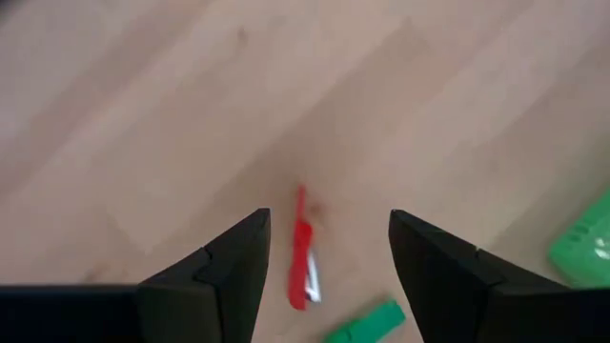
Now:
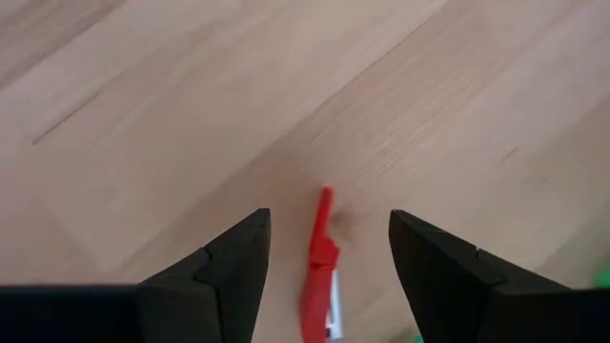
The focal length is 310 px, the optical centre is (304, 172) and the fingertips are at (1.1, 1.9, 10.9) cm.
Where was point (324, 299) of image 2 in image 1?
[303, 269]
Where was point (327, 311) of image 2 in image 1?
[306, 278]
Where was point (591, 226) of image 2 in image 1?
[542, 203]
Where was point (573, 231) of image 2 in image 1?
[525, 208]
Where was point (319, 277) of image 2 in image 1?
[297, 252]
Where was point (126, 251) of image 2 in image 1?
[160, 237]
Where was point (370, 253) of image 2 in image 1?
[342, 234]
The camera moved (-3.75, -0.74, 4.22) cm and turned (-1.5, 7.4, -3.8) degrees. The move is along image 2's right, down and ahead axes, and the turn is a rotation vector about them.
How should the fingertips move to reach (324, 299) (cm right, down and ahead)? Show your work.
Same point in image 1: (303, 269)
Lens distortion: small
With the camera's turn undone = (303, 269) rotated by (1.5, -7.4, 3.8) degrees = (257, 259)
Shift in x = 257 - 324 = -67 px
Pixels from centre = 257 - 304 = -47 px
Depth = (focal length * move right - pixels from centre * move ahead) / shift = (310 * (-3.75) - (-47) * 4.22) / (-67) = (-1162.5 - (-198.34)) / (-67) = -964.16 / (-67) = 14.4 cm
Right of the camera = (x - centre x) * depth / focal length = (324 - 304) * 14.4 / 310 = 0.9 cm
Down from the camera = (y - centre y) * depth / focal length = (299 - 172) * 14.4 / 310 = 5.9 cm
Offset = (right, down, depth) - fingertips = (0.9, 5.9, 14.4) - (1.1, 1.9, 10.9) = (-0.2, 4.0, 3.5) cm
Would the fingertips close on that exact spot? no
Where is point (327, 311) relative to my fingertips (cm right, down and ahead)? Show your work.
Same point in image 1: (306, 278)
Lens distortion: small
With the camera's turn undone = (306, 278) rotated by (1.5, -7.4, 3.8) degrees = (259, 268)
Shift in x = 259 - 327 = -68 px
Pixels from centre = 259 - 304 = -45 px
Depth = (focal length * move right - pixels from centre * move ahead) / shift = (310 * (-3.75) - (-45) * 4.22) / (-68) = (-1162.5 - (-189.9)) / (-68) = -972.6 / (-68) = 14.3 cm
Right of the camera = (x - centre x) * depth / focal length = (327 - 304) * 14.3 / 310 = 1.1 cm
Down from the camera = (y - centre y) * depth / focal length = (311 - 172) * 14.3 / 310 = 6.4 cm
Offset = (right, down, depth) - fingertips = (1.1, 6.4, 14.3) - (1.1, 1.9, 10.9) = (0.0, 4.5, 3.4) cm
Would the fingertips close on that exact spot? no
